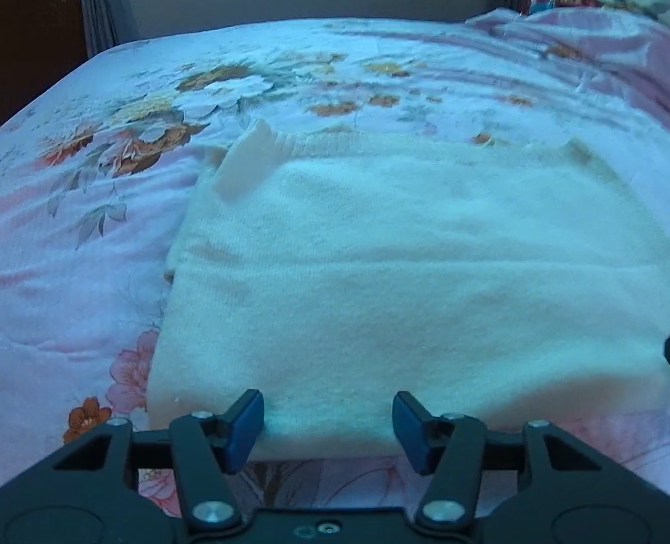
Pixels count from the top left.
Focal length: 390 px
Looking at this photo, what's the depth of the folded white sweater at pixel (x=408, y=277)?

About 220 millimeters from the camera.

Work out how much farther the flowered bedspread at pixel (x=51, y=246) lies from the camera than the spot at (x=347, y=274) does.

My estimate is 55 millimeters.

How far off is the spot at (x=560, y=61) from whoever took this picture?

Roughly 674 millimeters from the viewpoint.

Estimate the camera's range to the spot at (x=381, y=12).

About 1513 millimeters.

